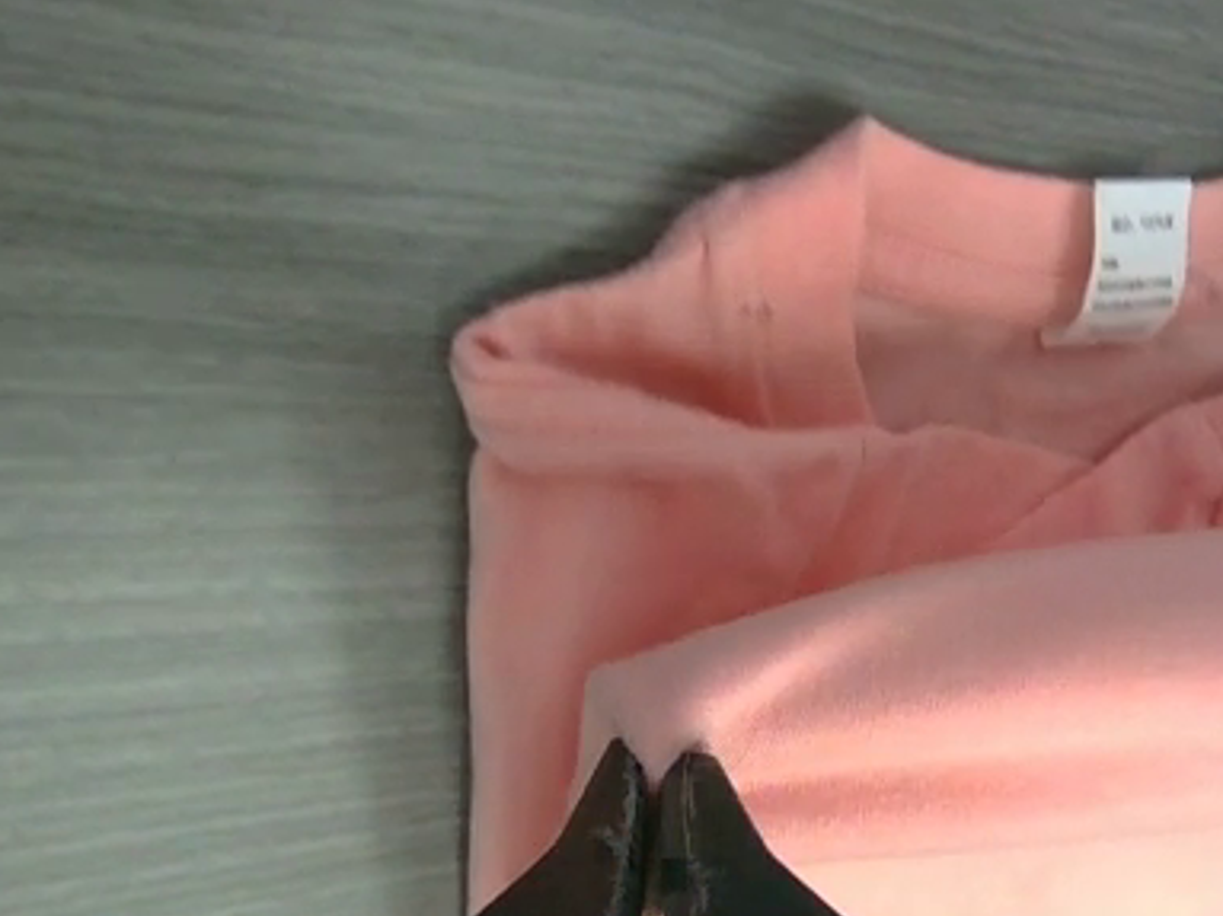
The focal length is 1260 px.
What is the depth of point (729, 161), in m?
0.207
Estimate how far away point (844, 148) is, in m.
0.206
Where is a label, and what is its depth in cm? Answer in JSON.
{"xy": [1131, 256], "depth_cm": 24.5}
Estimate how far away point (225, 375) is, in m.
0.186
